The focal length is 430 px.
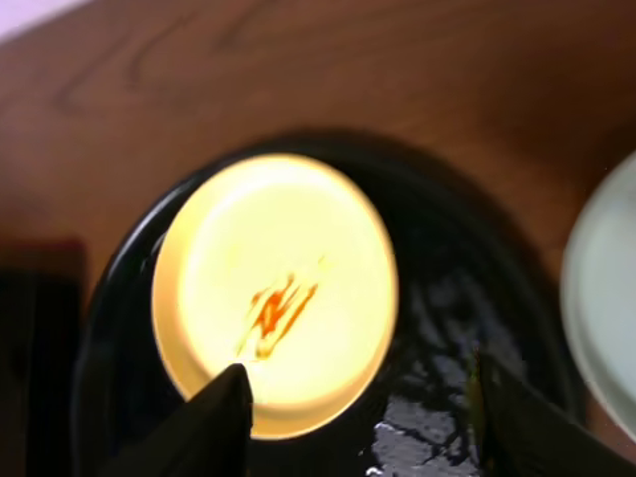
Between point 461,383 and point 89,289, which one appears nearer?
point 461,383

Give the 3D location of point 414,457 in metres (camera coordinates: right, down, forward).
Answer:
(0.058, 0.132, 0.255)

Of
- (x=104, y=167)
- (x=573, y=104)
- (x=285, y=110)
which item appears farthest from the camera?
(x=104, y=167)

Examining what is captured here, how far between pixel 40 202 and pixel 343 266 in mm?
326

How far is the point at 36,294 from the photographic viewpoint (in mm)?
362

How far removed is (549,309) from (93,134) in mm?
413

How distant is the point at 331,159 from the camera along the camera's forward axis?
30.0 cm

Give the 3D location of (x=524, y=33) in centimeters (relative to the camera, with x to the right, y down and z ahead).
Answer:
(13.3, -13.2, 26.5)

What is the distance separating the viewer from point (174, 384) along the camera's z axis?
0.313m

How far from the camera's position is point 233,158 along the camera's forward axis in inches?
13.06

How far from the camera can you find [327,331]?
0.289 metres

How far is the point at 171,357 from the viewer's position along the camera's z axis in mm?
320

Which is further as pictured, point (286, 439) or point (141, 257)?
point (141, 257)

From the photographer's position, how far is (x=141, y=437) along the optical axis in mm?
339

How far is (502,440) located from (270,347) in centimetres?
24.5

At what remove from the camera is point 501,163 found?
0.853 ft

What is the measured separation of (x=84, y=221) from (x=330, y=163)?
24.8 cm

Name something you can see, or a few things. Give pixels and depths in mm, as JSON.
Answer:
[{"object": "tray", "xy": [452, 333], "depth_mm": 256}]
